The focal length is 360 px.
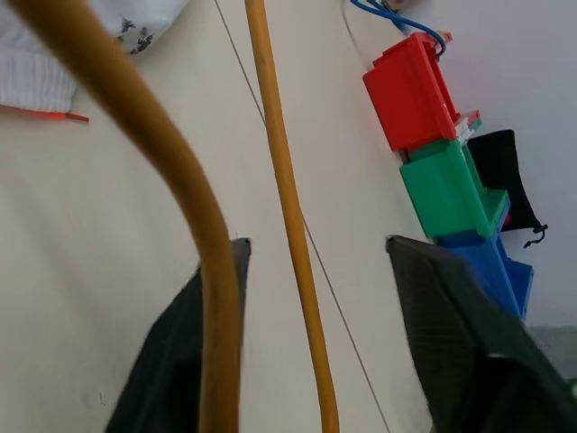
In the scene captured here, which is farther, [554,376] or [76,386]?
[76,386]

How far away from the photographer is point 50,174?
0.177 metres

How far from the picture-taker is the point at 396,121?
477 mm

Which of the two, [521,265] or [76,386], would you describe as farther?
[521,265]

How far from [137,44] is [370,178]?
0.315 m

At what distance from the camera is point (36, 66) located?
168 mm

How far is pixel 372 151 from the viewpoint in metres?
0.464

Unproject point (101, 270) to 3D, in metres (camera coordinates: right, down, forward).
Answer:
(-0.096, 0.028, 0.185)

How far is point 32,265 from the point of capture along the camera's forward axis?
6.42 inches

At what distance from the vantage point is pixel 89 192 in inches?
7.45

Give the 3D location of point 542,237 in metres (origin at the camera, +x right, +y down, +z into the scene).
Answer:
(0.453, 0.036, 0.620)

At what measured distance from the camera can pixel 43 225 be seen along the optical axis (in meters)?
0.170

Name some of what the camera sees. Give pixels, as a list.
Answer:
- hanger (279, 180)

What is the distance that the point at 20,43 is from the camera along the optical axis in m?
0.165

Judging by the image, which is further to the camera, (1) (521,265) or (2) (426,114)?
(1) (521,265)

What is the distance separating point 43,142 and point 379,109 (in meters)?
0.411

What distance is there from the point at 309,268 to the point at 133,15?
18.1 centimetres
